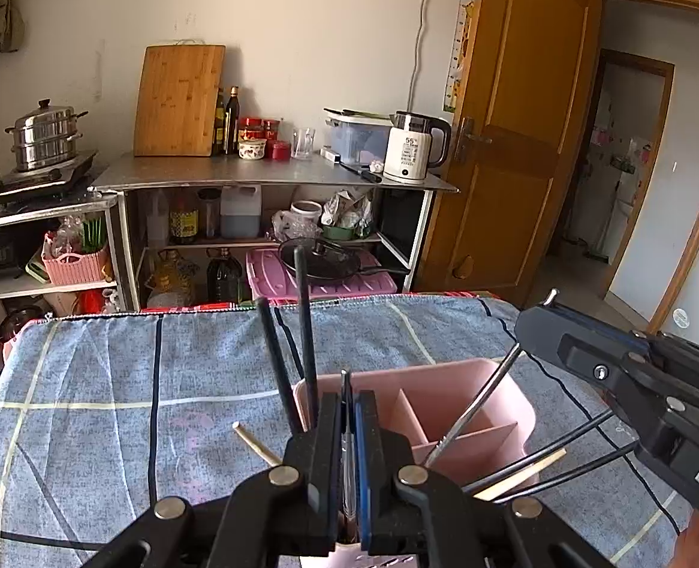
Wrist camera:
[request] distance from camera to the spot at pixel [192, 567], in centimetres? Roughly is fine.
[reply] 6 centimetres.
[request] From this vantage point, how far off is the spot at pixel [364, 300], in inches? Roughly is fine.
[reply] The depth is 21 inches.
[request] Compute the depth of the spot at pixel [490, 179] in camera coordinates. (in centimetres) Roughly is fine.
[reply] That's 144 centimetres.
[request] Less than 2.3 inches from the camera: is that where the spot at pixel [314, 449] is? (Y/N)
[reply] N
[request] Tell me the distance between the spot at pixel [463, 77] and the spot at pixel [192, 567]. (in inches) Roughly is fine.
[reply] About 58 inches.
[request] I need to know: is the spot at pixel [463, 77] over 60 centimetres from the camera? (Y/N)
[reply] Y
